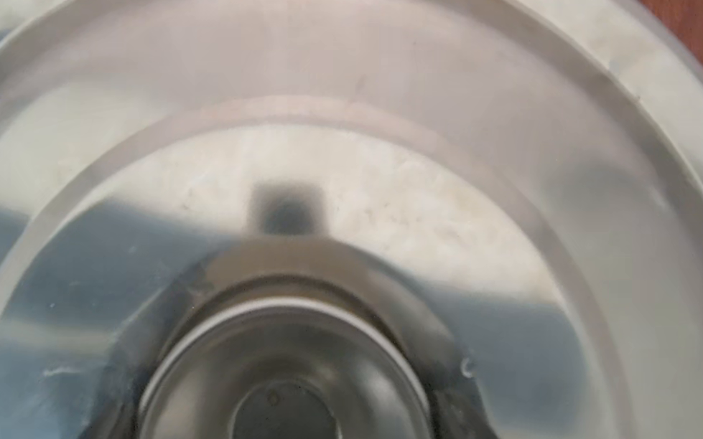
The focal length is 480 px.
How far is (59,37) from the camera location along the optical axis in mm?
100

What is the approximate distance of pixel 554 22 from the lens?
10.9 cm

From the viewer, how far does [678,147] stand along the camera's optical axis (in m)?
0.113

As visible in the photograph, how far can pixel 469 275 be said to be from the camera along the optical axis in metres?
0.111

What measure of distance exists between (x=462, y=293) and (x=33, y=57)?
109mm

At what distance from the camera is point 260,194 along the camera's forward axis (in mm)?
105

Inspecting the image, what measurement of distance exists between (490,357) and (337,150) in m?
0.053

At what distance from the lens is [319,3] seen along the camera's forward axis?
107 millimetres

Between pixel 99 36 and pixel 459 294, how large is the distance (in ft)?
0.321

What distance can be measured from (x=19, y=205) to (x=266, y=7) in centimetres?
7.0

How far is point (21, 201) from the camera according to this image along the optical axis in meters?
0.101

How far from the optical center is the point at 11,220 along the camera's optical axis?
0.101 m

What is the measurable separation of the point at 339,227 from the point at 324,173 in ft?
0.038

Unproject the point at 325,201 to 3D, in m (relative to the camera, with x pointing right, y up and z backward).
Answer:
(-0.006, 0.004, -0.107)

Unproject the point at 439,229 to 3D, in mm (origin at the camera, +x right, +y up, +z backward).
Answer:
(18, -1, -110)

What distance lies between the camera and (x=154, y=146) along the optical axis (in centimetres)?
10.3

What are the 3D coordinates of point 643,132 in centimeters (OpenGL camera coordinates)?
(6.3, 1.9, -11.4)
